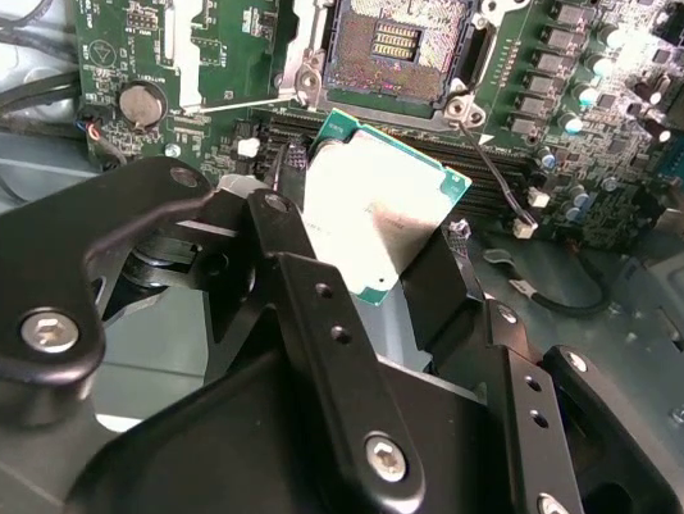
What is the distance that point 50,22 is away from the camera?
23.2 centimetres

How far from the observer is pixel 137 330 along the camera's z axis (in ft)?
1.069

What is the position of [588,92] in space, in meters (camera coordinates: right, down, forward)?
(0.114, -0.076, 0.232)

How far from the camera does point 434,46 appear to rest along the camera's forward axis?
223 mm

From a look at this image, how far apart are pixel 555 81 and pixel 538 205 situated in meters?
0.060

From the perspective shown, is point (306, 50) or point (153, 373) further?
point (153, 373)

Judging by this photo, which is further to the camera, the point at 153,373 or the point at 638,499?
the point at 153,373

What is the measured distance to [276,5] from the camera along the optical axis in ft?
0.702

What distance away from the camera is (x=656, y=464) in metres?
0.093

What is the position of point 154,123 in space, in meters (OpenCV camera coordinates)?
(-0.092, -0.065, 0.244)

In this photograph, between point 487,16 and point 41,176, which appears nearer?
point 487,16

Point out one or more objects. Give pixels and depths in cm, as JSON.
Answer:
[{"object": "cpu cover", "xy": [185, 35], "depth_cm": 22.2}]

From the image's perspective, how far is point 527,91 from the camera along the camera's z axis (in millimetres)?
236

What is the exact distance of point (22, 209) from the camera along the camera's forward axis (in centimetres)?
8.1

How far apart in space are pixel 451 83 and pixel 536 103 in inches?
1.61

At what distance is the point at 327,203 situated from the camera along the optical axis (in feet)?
0.472

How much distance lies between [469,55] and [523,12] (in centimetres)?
2.8

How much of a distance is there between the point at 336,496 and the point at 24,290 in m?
0.050
